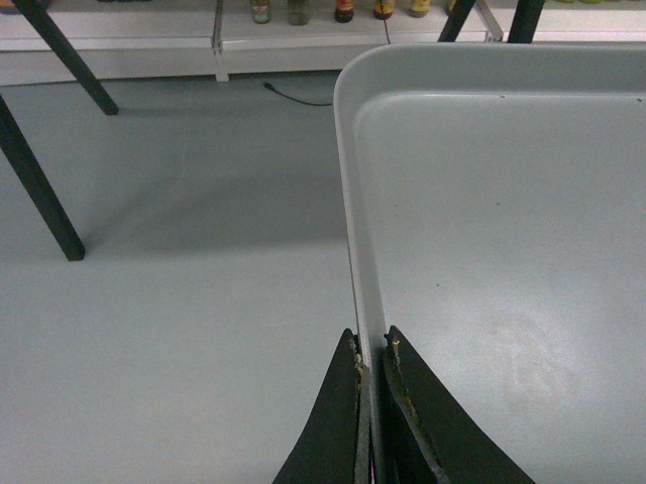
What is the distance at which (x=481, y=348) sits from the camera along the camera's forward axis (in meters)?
0.10

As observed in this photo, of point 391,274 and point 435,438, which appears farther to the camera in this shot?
point 391,274

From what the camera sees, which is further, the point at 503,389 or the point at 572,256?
the point at 572,256

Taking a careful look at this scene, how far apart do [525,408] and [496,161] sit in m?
0.08

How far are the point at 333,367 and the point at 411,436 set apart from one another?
19 millimetres

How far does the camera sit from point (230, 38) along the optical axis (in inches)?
50.94

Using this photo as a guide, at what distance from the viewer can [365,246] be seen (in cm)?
11.0

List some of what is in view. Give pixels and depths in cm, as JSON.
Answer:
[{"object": "silver tray", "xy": [505, 232], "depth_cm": 12.6}]

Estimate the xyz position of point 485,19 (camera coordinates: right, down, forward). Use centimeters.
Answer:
(54.9, -82.1, 143.5)

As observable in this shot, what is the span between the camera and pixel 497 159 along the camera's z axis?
134mm

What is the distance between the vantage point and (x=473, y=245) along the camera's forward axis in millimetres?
123

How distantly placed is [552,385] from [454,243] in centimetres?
4.7

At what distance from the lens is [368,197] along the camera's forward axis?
0.12 meters

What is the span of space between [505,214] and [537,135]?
0.03 meters

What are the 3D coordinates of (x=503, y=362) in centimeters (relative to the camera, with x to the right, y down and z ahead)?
(4.5, 2.9, 10.4)

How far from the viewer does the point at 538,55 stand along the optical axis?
0.14m

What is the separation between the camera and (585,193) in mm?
136

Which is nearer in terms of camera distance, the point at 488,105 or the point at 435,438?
the point at 435,438
